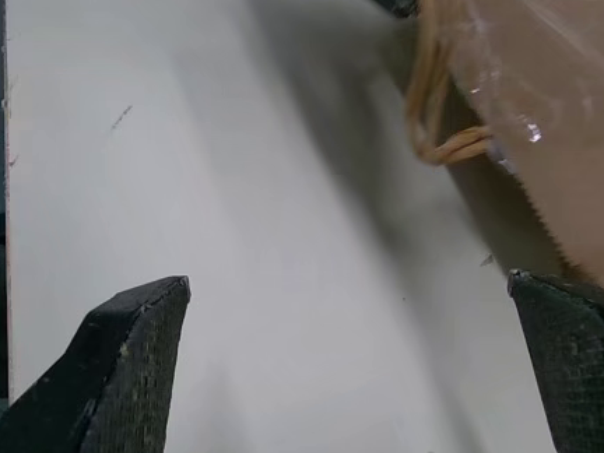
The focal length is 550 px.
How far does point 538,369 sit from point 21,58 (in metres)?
0.221

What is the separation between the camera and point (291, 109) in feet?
0.718

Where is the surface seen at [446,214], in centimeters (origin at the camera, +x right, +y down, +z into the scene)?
(5.2, -0.4, 19.8)

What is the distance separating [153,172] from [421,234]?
97mm

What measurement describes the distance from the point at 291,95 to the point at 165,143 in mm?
54

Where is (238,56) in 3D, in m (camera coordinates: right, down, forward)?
(-0.027, -0.071, 0.231)

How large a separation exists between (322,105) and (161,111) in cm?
6.3

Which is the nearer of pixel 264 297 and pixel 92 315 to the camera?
pixel 92 315

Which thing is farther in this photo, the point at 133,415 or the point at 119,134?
the point at 119,134

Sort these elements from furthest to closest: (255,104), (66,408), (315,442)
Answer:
(255,104) → (315,442) → (66,408)

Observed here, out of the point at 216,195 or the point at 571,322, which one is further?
the point at 216,195

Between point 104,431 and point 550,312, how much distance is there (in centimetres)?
6.8

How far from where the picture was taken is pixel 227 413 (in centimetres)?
15.5

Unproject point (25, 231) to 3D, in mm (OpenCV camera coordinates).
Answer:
(-91, 2, 179)

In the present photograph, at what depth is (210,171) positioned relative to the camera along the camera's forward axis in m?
0.199

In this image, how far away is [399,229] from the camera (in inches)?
7.59

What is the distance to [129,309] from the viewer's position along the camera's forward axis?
0.263ft

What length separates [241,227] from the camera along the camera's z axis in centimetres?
18.8

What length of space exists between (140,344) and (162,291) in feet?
0.056

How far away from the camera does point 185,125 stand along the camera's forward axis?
209mm

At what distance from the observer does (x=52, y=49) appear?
0.225 metres

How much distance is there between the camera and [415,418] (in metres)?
0.160

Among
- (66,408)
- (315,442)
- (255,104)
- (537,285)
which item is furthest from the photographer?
(255,104)
